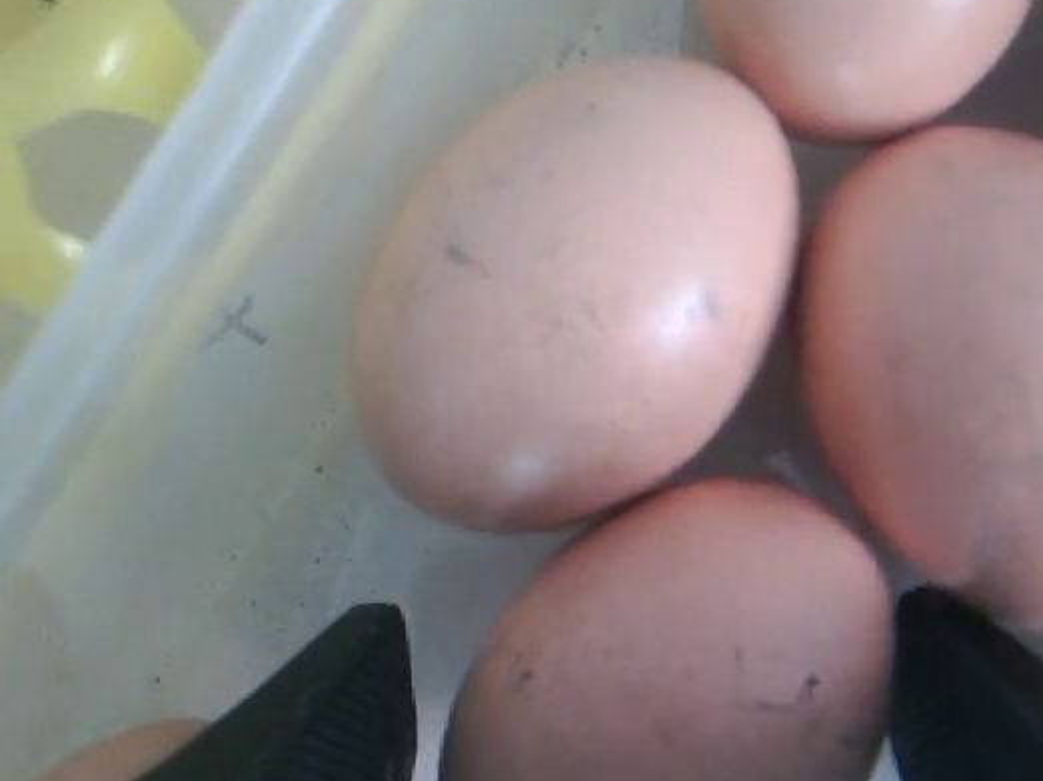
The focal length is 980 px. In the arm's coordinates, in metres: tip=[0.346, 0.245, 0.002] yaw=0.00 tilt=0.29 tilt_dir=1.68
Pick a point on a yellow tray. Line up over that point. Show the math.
Yellow tray: at (48, 74)
Where the gripper would land: (648, 671)
Error right in the picture ≈ -0.064 m
Error up in the picture ≈ 0.067 m
Picture right, in the arm's axes = (cos(yaw), sin(yaw)) = (cos(0.00), sin(0.00)) = (1.000, 0.000)
Picture up, in the arm's axes = (-sin(yaw), cos(yaw)) = (0.000, 1.000)
Move = error right × picture right + error up × picture up = -0.064 × (1.000, 0.000) + 0.067 × (0.000, 1.000) = (-0.064, 0.067) m
New position = tip + move = (0.346, 0.245) + (-0.064, 0.067) = (0.282, 0.312) m
Distance to move = √((-0.064)² + 0.067²) = 0.093 m
Lined up to begin with (within 0.02 m)? 0.093 ≥ 0.02, so no
